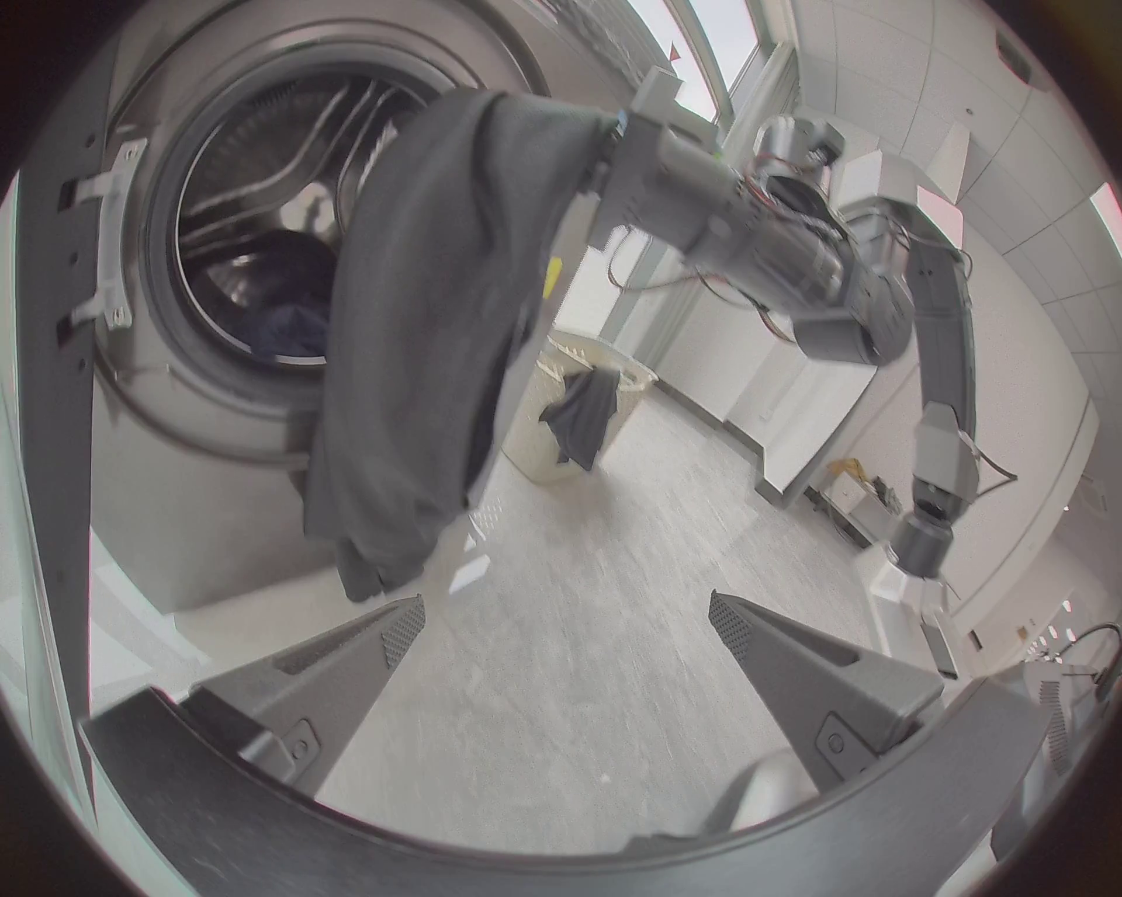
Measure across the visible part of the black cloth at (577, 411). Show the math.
Real size ≈ 12.7 cm
Edge pixels: (553, 402), (607, 424)
Size in the image = √((607 − 553)² + (424 − 402)²) = 58 px
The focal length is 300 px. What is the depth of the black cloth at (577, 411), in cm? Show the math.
Depth = focal length × real size ÷ size in the image = 300 × 12.7 ÷ 58 = 65.7 cm
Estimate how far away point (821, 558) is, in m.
1.297
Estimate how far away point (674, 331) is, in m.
2.158
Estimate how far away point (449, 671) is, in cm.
36.4
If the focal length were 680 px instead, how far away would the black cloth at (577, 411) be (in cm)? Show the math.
Depth = focal length × real size ÷ size in the image = 680 × 12.7 ÷ 58 = 148.9 cm
